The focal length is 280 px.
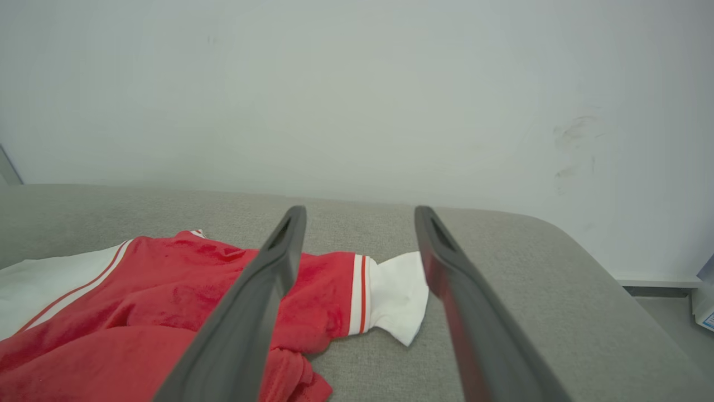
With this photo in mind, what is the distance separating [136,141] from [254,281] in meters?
0.755

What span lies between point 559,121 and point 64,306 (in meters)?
0.806

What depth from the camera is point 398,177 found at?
2.052 ft

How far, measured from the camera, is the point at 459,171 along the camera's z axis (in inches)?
23.94

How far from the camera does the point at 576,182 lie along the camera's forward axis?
1.965 ft

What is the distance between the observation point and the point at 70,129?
0.623 metres

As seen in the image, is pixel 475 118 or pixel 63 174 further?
pixel 63 174

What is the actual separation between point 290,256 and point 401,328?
189 millimetres

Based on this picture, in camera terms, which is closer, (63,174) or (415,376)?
(415,376)

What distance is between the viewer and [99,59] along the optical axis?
54.3 centimetres

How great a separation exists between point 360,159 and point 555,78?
413mm

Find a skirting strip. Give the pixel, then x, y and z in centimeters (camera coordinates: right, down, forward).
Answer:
(646,282), at (81.9, 23.7, 71.7)

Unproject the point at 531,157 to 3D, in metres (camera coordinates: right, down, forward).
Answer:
(0.382, -0.088, 0.582)

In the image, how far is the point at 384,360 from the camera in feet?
0.755

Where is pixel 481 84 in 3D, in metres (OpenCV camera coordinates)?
(0.245, -0.223, 0.524)

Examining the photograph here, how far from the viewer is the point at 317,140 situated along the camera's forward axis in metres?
0.597

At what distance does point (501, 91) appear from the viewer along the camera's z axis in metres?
0.527

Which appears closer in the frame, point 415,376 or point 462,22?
point 415,376
